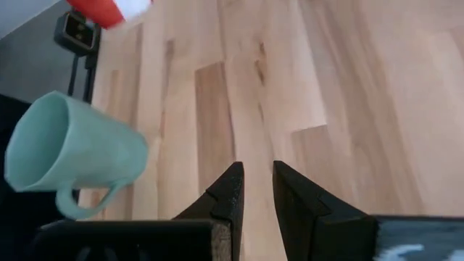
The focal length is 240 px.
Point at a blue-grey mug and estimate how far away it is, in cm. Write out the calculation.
Location: (75, 149)
Edge pixels: (56, 193), (98, 111)
Size in pixels = sqrt((98 - 56)^2 + (193 - 111)^2) = 92 px
Physical size: about 8.0 cm
Depth = focal length * physical size / size in pixels = 240 * 8.0 / 92 = 20.9 cm
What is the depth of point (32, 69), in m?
2.402
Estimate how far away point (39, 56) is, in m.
2.427
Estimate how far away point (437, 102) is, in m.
0.176
